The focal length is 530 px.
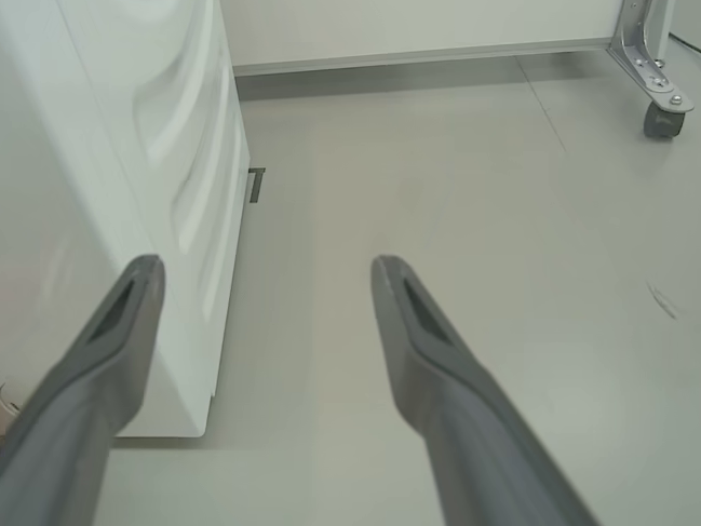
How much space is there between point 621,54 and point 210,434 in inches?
31.46

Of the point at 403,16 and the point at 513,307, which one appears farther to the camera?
the point at 403,16

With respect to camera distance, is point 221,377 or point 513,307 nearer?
point 221,377

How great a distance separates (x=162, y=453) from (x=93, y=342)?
448 mm

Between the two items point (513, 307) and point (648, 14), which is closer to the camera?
point (513, 307)

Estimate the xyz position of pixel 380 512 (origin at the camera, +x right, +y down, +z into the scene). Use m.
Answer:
(0.022, 0.203, 0.443)

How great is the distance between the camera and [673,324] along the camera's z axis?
0.580 metres

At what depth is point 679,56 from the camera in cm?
96.7

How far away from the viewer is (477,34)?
0.840 meters

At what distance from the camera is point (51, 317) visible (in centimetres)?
32.0

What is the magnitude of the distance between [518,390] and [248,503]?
267mm

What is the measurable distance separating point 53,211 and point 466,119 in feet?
2.342

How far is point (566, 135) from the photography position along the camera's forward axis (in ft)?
2.673

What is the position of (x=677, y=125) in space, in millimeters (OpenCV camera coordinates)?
(414, -178, 766)

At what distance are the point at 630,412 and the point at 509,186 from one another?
0.329 meters

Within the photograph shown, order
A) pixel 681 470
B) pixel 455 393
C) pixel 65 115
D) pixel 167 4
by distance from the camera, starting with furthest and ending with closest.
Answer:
1. pixel 681 470
2. pixel 167 4
3. pixel 65 115
4. pixel 455 393

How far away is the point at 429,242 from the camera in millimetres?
670

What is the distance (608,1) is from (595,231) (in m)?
0.377

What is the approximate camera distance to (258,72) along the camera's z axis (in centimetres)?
86.2

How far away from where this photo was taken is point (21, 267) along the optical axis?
0.285 metres

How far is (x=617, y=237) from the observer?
66.9cm

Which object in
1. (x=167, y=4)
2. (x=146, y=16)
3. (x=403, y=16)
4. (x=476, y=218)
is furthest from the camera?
(x=403, y=16)

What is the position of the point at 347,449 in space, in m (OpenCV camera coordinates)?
(-0.006, 0.166, 0.481)
